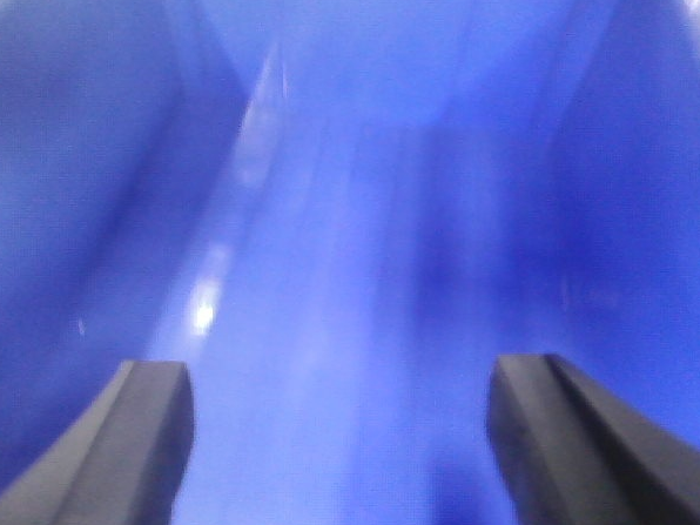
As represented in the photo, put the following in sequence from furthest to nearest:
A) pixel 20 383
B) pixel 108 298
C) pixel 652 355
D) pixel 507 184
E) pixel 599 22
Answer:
pixel 507 184 → pixel 599 22 → pixel 108 298 → pixel 20 383 → pixel 652 355

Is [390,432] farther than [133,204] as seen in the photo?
No

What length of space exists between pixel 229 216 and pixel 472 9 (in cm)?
23.3

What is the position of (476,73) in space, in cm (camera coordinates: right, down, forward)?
(10.0, -15.0, 45.7)

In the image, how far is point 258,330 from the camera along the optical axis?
36.5cm

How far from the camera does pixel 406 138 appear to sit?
487 millimetres

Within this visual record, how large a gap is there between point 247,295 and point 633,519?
1.063 ft

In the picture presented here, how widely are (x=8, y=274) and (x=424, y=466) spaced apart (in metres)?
0.241

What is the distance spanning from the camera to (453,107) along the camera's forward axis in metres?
0.481

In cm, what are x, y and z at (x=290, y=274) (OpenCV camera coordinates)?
(-4.0, 0.8, 39.4)

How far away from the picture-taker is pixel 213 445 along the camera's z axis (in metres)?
0.320

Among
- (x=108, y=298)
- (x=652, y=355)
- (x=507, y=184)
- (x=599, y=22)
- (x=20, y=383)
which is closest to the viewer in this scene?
(x=652, y=355)

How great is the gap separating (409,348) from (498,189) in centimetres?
16.4

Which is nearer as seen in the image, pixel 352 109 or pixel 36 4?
pixel 36 4

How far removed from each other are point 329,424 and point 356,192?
0.186 m

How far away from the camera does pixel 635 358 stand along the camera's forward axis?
0.970 ft

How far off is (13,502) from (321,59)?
434 millimetres

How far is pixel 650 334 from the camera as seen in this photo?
0.284 meters

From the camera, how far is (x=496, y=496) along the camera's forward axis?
1.037ft

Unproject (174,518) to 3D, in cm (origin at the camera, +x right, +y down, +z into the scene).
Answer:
(-8.9, 13.0, 30.2)

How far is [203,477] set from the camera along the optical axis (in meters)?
0.310

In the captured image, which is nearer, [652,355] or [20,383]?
[652,355]

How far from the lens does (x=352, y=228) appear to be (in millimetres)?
423
